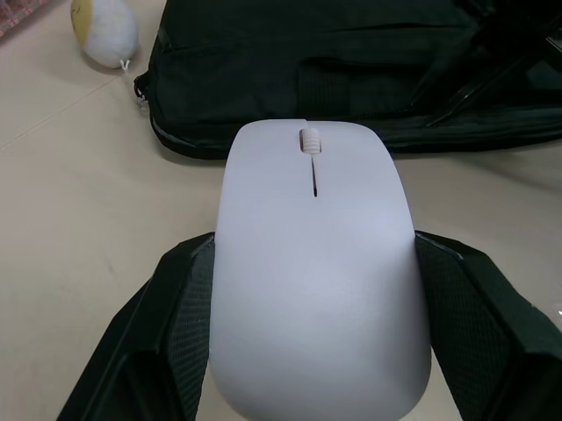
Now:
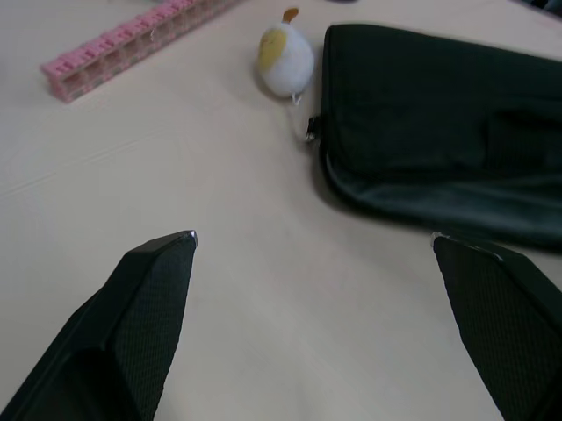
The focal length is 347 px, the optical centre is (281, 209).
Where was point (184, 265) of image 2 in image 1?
on the gripper
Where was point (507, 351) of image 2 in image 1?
on the gripper
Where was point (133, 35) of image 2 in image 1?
out of view
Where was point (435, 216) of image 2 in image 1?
hidden
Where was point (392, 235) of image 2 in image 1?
hidden
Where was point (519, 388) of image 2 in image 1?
on the gripper
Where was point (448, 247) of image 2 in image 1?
on the gripper
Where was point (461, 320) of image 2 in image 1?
on the gripper
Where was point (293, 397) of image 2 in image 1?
out of view
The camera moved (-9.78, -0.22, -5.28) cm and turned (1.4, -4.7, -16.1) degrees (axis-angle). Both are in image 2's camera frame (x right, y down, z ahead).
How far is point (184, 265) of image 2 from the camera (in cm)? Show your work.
In image 1: it moves with the camera, so can't triangulate
Estimated depth ~ 9.2 cm
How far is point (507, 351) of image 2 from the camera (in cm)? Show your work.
In image 1: it moves with the camera, so can't triangulate
Estimated depth ~ 6.9 cm
